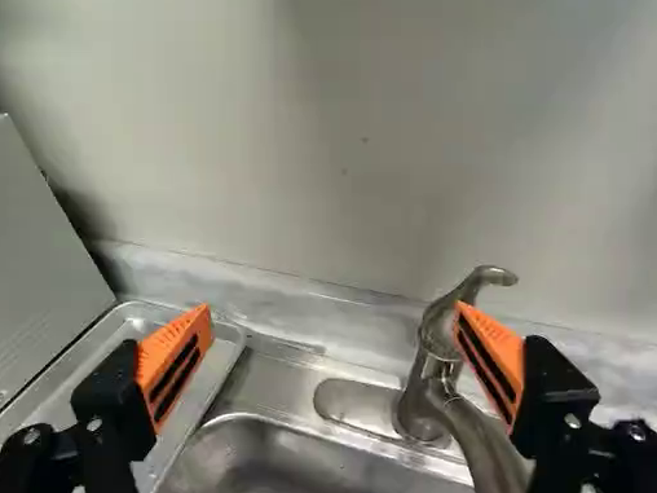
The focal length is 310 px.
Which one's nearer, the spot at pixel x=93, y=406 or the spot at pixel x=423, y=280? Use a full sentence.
Of the spot at pixel x=423, y=280 and the spot at pixel x=93, y=406, the one nearer the lens is the spot at pixel x=93, y=406.
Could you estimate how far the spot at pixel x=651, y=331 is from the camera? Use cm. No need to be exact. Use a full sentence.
The spot at pixel x=651, y=331 is at a depth of 34 cm.
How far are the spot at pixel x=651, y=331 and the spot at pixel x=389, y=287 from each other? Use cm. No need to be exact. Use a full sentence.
The vector from the spot at pixel x=651, y=331 to the spot at pixel x=389, y=287 has a length of 29 cm.
